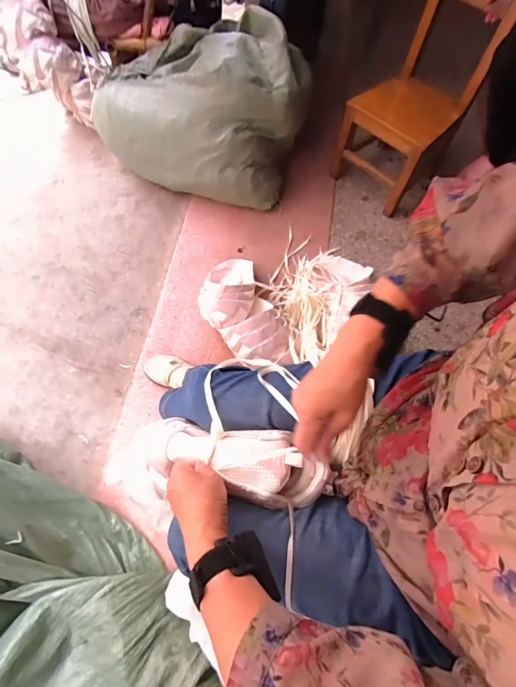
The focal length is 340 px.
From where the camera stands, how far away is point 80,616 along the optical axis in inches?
26.87

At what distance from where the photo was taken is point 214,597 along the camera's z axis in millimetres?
276

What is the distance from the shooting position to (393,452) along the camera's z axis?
1.144 feet

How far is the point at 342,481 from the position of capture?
0.42m

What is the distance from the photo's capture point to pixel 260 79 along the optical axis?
37.75 inches

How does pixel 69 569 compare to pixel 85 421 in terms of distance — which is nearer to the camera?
pixel 69 569

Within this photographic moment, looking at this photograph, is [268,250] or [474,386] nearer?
[474,386]

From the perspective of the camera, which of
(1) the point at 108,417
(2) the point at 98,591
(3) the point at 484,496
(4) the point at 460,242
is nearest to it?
(3) the point at 484,496

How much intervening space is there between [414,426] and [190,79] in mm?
1103

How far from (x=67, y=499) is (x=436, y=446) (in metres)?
0.81

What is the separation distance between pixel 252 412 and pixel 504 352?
307 millimetres

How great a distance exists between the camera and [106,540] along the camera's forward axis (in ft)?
2.57

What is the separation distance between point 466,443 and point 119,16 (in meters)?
1.63

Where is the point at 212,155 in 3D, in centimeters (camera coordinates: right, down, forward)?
(-14.2, -58.5, 105.1)

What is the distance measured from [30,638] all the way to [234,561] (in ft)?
2.12

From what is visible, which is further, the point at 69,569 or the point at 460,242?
the point at 69,569

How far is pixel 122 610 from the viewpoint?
26.52 inches

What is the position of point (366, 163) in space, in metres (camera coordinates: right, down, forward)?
(0.358, -0.597, 1.129)

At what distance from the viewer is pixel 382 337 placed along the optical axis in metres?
0.33

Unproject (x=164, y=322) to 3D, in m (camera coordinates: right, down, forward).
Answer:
(-0.289, -0.066, 1.043)

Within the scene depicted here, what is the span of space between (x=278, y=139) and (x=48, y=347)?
0.97 m

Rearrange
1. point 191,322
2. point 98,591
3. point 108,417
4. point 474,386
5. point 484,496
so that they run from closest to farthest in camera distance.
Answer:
point 484,496
point 474,386
point 98,591
point 108,417
point 191,322

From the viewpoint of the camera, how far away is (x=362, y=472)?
15.99 inches
